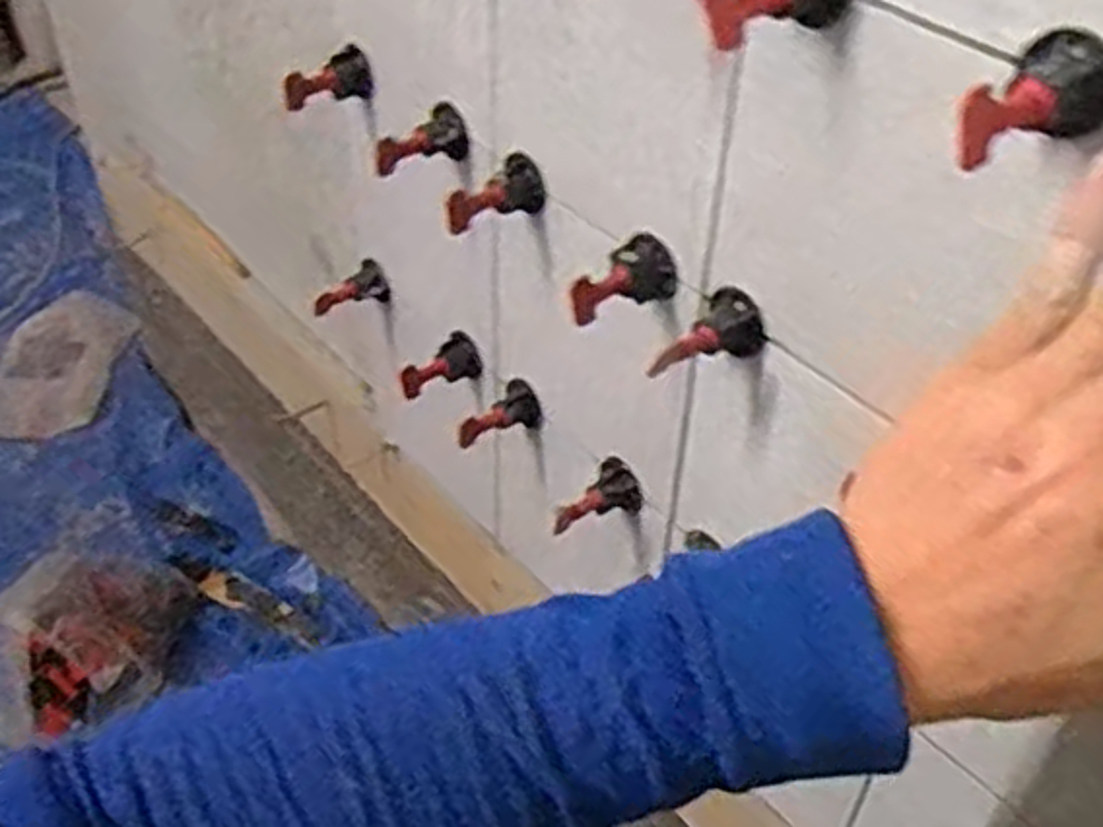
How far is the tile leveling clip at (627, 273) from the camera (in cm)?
52.1
